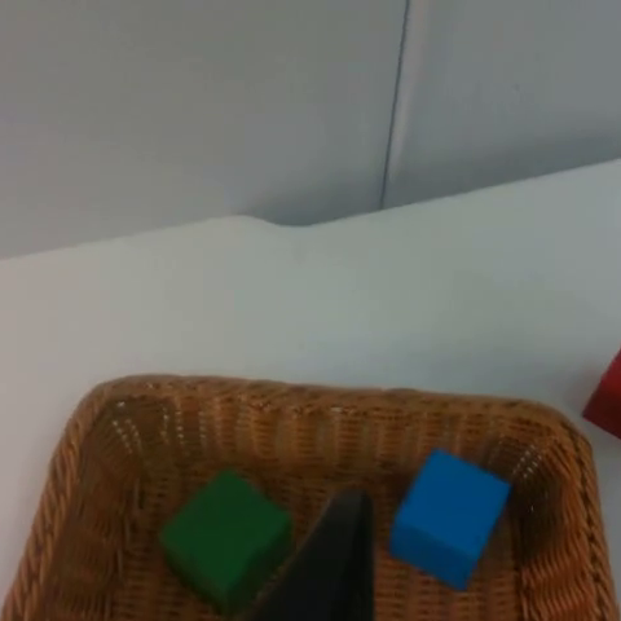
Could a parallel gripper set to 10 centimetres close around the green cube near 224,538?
Yes
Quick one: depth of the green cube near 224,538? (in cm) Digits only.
40.4
